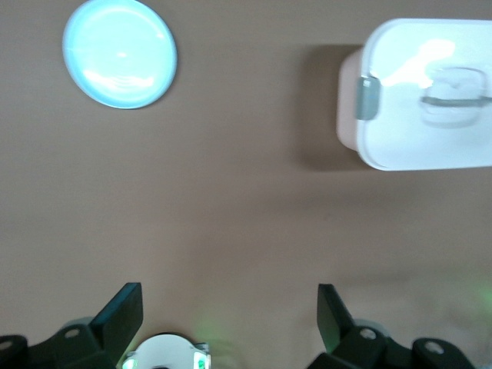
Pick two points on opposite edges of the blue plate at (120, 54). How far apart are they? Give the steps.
Actual size ≈ 19.1 cm
Edge pixels: (64, 54), (176, 54)
Apparent size = 176 − 64 = 112 px
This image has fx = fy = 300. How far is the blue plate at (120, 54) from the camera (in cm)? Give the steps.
Distance = focal length × actual size ÷ apparent size = 300 × 19.1 ÷ 112 = 51.2 cm
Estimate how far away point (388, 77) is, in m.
0.466
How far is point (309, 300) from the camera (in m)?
0.735
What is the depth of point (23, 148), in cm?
55.4
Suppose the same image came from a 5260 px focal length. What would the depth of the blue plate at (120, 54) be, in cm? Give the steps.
Distance = focal length × actual size ÷ apparent size = 5260 × 19.1 ÷ 112 = 897.0 cm
